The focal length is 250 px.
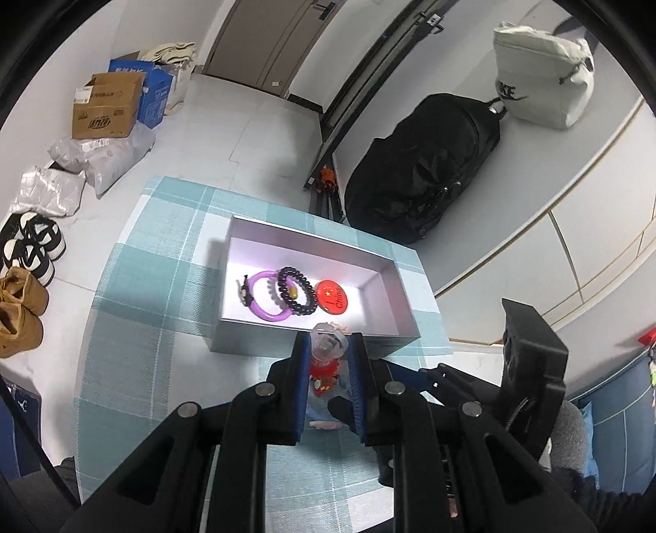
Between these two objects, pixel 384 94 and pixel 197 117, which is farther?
pixel 197 117

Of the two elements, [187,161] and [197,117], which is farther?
[197,117]

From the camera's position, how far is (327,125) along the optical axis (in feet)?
5.929

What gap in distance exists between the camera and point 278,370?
89 millimetres

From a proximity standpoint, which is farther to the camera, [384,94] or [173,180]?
[384,94]

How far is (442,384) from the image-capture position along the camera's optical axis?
0.612 ft

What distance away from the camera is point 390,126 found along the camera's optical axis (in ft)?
2.809

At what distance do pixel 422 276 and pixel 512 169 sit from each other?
0.324 m

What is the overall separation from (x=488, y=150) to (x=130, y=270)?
63.3cm

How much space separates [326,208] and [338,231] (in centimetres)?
75.2

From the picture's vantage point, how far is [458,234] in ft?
1.701

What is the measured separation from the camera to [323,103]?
195.9 cm

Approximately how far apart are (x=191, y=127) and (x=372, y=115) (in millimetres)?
922

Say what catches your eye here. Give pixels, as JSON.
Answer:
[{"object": "clear-and-red trinket", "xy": [326, 355]}]

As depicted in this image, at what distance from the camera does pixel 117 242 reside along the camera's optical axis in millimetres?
177

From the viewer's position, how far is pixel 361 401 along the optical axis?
74mm

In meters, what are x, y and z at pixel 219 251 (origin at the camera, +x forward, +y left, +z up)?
(0.241, 0.111, 0.029)

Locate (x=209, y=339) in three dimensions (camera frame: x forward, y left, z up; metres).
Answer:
(0.189, 0.097, -0.050)
